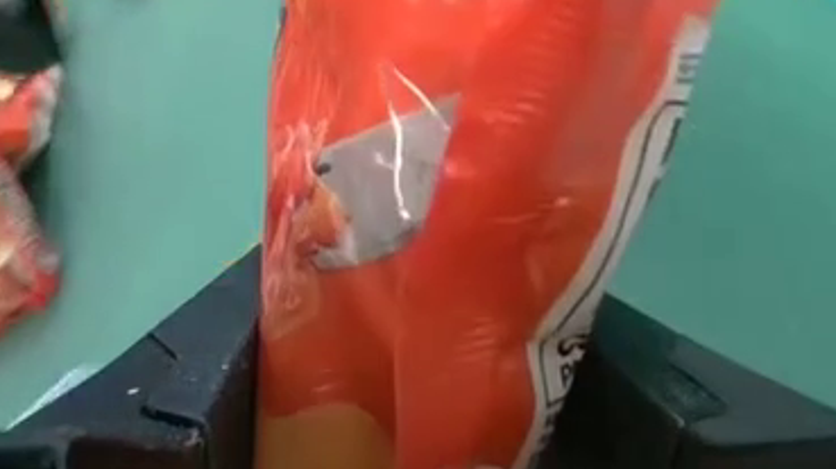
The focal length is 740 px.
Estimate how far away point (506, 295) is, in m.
0.065
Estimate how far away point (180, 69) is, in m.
0.403
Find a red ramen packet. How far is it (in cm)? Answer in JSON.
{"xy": [465, 184], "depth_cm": 6.3}
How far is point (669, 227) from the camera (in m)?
0.196
